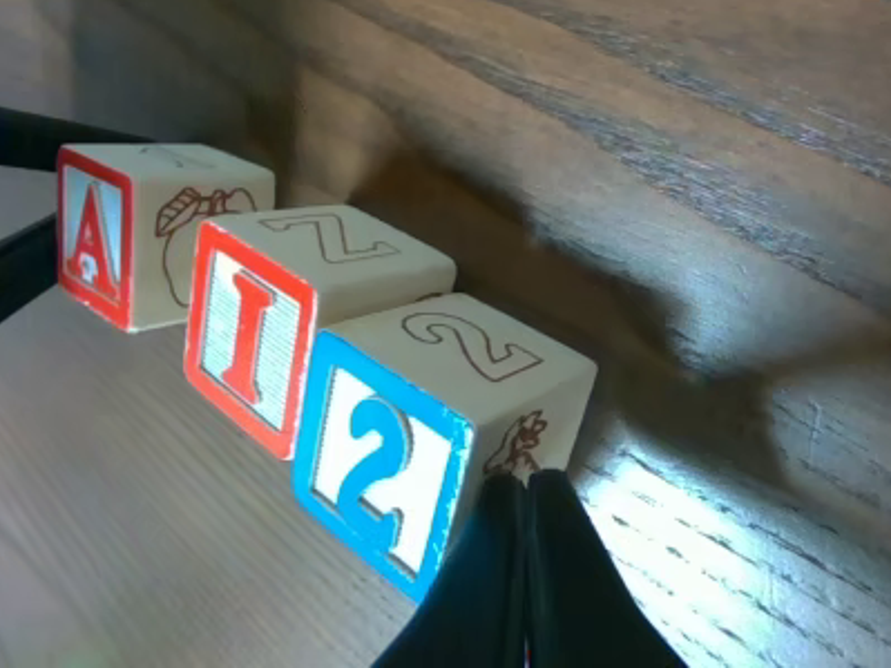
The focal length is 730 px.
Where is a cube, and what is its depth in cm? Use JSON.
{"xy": [137, 191], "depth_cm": 12.5}
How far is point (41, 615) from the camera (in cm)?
26.1
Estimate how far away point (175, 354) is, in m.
0.181
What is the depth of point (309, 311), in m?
0.100
